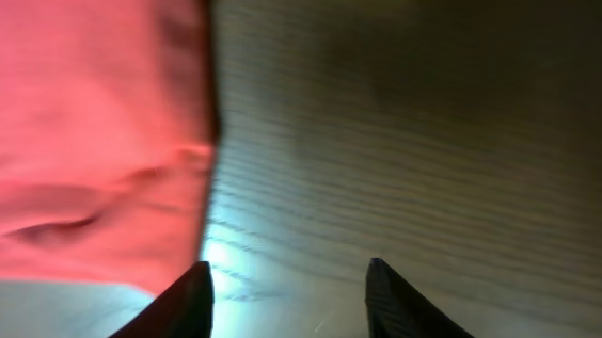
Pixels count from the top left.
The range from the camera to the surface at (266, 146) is 15.5 cm.
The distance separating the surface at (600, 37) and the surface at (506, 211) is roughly 8.6 cm.
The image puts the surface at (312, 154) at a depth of 15.8 cm.
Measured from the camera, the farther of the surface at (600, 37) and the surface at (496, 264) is the surface at (496, 264).
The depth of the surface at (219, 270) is 16.9 cm.
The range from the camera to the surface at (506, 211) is 17.2 cm.
